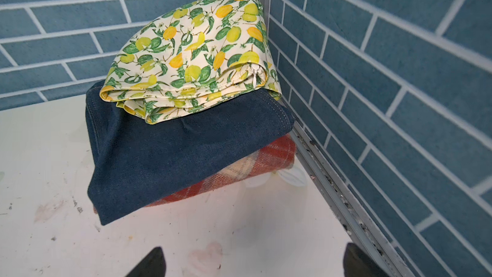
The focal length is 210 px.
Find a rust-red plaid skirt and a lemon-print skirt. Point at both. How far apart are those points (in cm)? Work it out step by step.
Rust-red plaid skirt: pixel (238, 174), depth ≈ 25.2 cm
Lemon-print skirt: pixel (194, 53), depth ≈ 27.7 cm
Offset in the image plane ≈ 15.9 cm
Depth offset = 27.7 − 25.2 = 2.5 cm
Distance = √(offset in the image plane² + depth offset²) = √(15.9² + 2.5²) = 16.1 cm
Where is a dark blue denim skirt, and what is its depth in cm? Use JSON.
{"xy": [175, 149], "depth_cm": 21.6}
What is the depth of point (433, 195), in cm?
21.0
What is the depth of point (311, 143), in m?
0.388
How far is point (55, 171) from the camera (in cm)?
27.7
